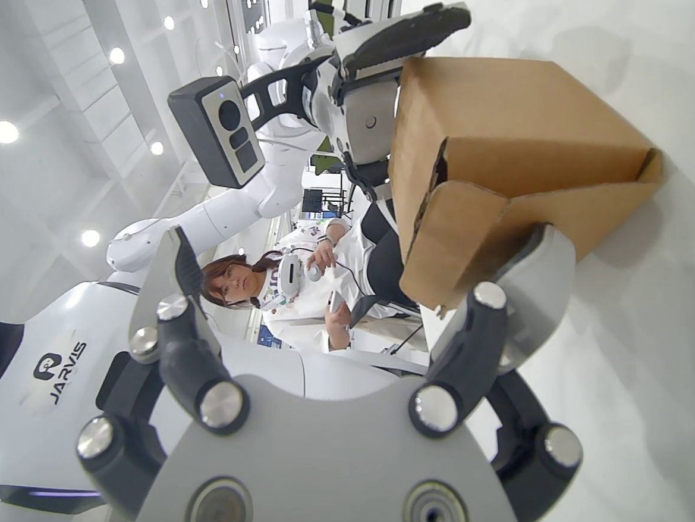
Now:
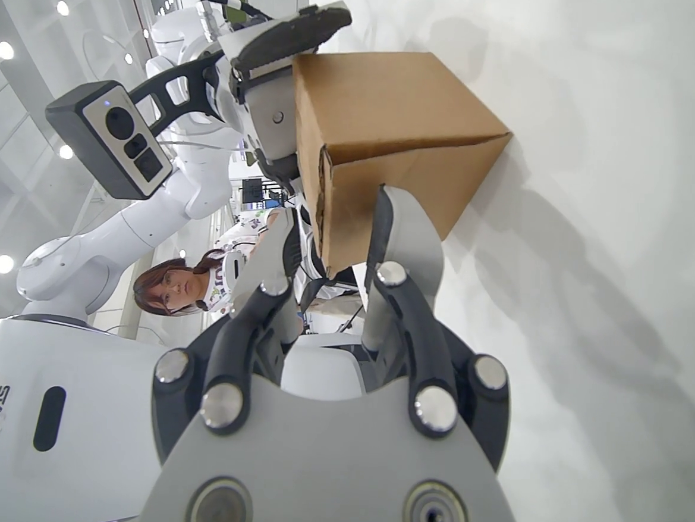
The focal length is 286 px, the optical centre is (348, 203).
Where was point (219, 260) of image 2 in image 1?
[276, 261]
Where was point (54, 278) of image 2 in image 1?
[138, 254]
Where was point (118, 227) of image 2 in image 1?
[199, 216]
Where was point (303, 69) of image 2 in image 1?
[417, 69]
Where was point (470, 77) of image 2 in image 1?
[606, 89]
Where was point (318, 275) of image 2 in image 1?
[372, 292]
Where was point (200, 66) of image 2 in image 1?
[301, 71]
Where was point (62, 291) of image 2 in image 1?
[143, 267]
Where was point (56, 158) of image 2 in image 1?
[149, 152]
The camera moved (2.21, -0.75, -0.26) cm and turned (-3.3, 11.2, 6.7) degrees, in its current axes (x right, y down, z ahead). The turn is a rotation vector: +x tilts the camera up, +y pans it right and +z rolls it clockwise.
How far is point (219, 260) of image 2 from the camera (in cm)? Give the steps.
Same point in image 1: (276, 261)
Lens distortion: small
Corrected for the turn = (276, 261) rotated by (3.3, -11.2, -6.7) degrees = (221, 259)
Disparity in x = 221 - 219 = 2 px, too small to triangulate
Estimated depth ≈ 102.6 cm
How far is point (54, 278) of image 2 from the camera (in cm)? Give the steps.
Same point in image 1: (138, 254)
Lens distortion: too large to triangulate
Estimated depth ≈ 41.8 cm
